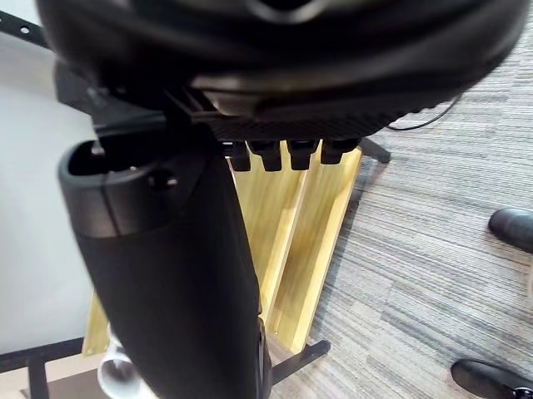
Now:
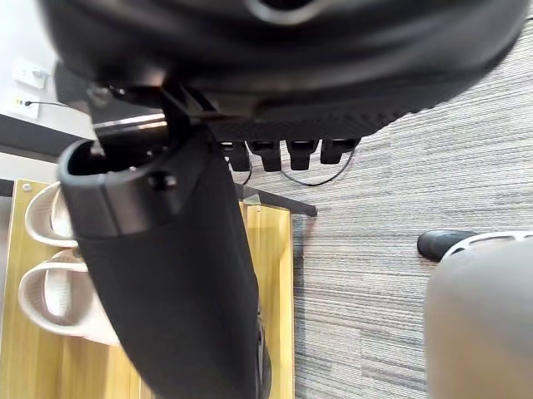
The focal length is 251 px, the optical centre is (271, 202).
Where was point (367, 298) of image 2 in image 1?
[412, 256]
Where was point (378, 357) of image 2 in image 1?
[402, 308]
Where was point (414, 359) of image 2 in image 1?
[437, 321]
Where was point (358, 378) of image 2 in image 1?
[376, 319]
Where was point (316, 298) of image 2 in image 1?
[359, 243]
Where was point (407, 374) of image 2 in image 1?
[425, 331]
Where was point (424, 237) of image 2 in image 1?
[501, 213]
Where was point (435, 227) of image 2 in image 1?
[520, 206]
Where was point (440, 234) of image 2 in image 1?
[521, 214]
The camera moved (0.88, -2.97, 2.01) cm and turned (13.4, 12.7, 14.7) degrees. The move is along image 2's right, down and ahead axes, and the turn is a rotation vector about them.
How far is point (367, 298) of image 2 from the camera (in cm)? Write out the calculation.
In image 1: (412, 256)
Lens distortion: small
Without the rotation = (412, 256) rotated by (-13.4, -12.7, -14.7) degrees = (368, 282)
Shift in y = 282 - 298 = -16 px
Pixels from centre = 282 - 202 = 80 px
Depth = (focal length × move down - pixels from centre × move ahead) / shift = (251 × (-2.97) - 80 × 2.01) / (-16) = (-745.47 - 160.8) / (-16) = -906.27 / (-16) = 56.6 cm
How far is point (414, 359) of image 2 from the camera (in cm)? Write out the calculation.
In image 1: (437, 321)
Lens distortion: small
Without the rotation = (437, 321) rotated by (-13.4, -12.7, -14.7) degrees = (411, 339)
Shift in y = 339 - 359 = -20 px
Pixels from centre = 339 - 202 = 137 px
Depth = (focal length × move down - pixels from centre × move ahead) / shift = (251 × (-2.97) - 137 × 2.01) / (-20) = (-745.47 - 275.37) / (-20) = -1020.84 / (-20) = 51.0 cm
